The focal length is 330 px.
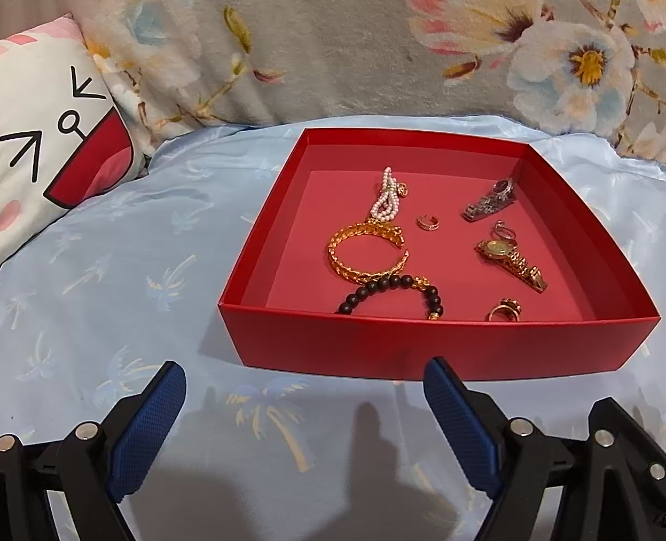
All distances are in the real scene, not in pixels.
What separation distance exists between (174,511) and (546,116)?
1.866 ft

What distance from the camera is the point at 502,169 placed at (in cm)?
31.1

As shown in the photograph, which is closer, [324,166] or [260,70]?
[324,166]

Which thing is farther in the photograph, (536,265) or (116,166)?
(116,166)

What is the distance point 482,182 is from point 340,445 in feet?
0.968

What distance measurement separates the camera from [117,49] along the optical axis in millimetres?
345

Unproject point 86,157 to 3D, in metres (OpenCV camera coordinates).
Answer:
(-0.328, -0.154, 0.330)

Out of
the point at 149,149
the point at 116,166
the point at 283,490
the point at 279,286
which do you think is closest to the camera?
the point at 283,490

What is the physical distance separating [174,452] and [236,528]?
4.8cm

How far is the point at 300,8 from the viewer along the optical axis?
1.002ft

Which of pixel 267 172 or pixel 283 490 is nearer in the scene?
pixel 283 490

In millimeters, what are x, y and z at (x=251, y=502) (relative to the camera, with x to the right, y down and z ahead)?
(-32, 99, 111)

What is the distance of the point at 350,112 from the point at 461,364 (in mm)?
387

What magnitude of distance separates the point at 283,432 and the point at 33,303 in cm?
25.0

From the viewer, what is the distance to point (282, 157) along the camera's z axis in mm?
351

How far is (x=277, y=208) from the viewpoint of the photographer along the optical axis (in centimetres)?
22.3

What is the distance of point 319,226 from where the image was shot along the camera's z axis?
0.262m

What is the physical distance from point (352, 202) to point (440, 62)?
248 mm

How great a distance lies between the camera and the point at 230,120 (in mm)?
440

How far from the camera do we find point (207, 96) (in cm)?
40.8

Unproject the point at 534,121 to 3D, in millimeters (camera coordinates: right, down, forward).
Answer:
(301, -214, 380)

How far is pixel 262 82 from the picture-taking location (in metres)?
0.389

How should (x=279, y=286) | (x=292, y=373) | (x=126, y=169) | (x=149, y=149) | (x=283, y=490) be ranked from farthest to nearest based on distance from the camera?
1. (x=149, y=149)
2. (x=126, y=169)
3. (x=279, y=286)
4. (x=292, y=373)
5. (x=283, y=490)
